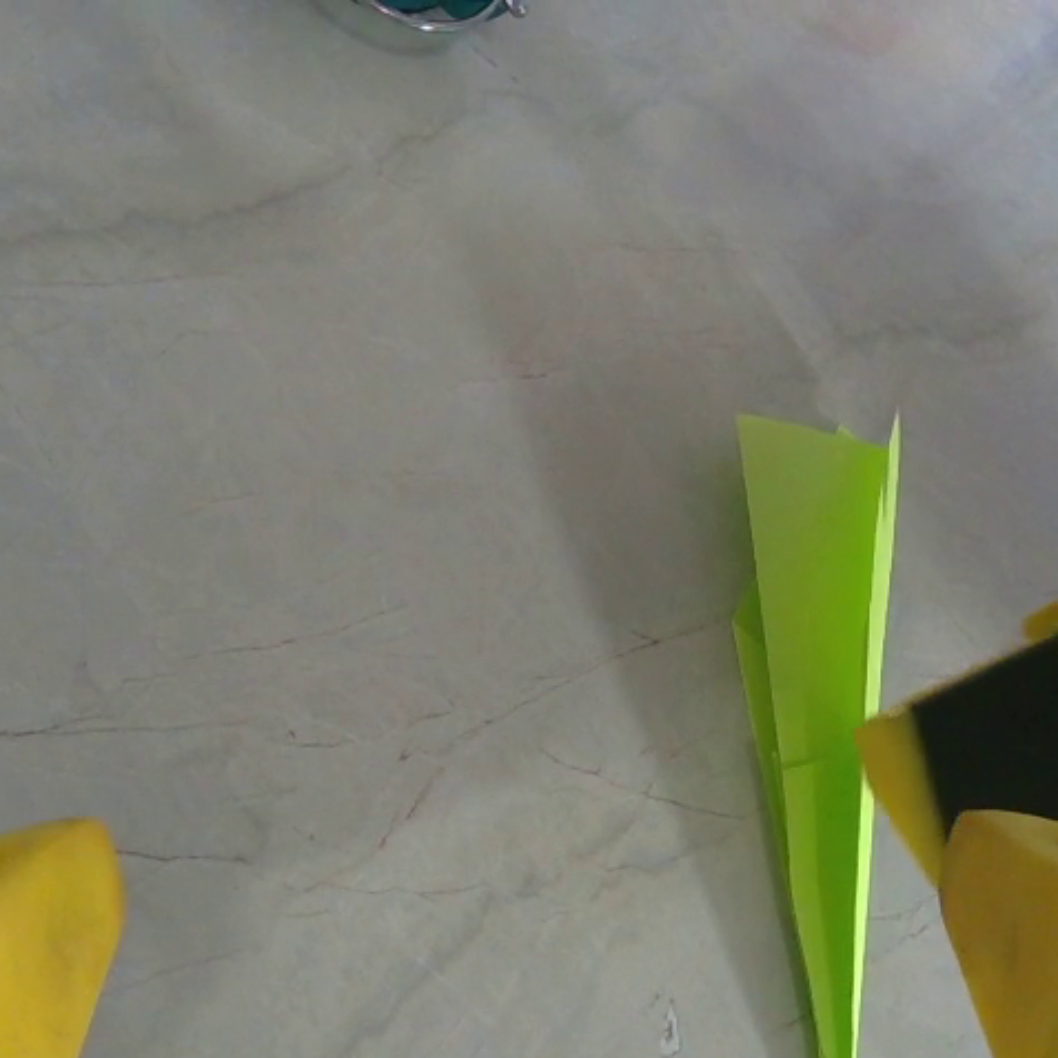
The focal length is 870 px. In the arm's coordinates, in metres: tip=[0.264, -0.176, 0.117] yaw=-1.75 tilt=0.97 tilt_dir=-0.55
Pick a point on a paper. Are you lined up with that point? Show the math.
Paper: at (808, 626)
Where the gripper would land, going straight down: (293, 894)
Error right in the image ≈ 0.138 m
Error up in the image ≈ 0.073 m
Image right, in the arm's axes = (cos(yaw), sin(yaw)) = (cos(-1.75), sin(-1.75)) = (-0.178, -0.984)
Image up, in the arm's axes = (-sin(yaw), cos(yaw)) = (0.984, -0.178)
Move = error right × image right + error up × image up = 0.138 × (-0.178, -0.984) + 0.073 × (0.984, -0.178) = (0.047, -0.149) m
Target = tip + move = (0.264, -0.176) + (0.047, -0.149) = (0.311, -0.325) m
Distance to move = √(0.047² + (-0.149)²) = 0.156 m
Lined up (within 0.02 m)? 0.156 ≥ 0.02, so no
